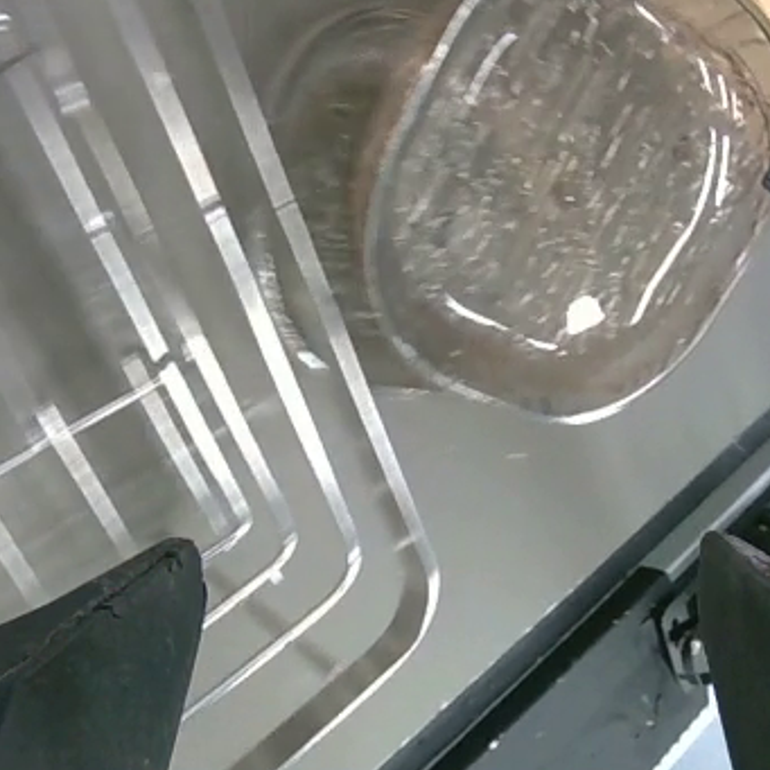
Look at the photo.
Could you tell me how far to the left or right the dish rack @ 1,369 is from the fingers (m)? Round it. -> 0.14 metres left to line up with the dish rack @ 1,369.
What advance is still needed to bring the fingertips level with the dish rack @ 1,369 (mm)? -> Still 113 millimetres.
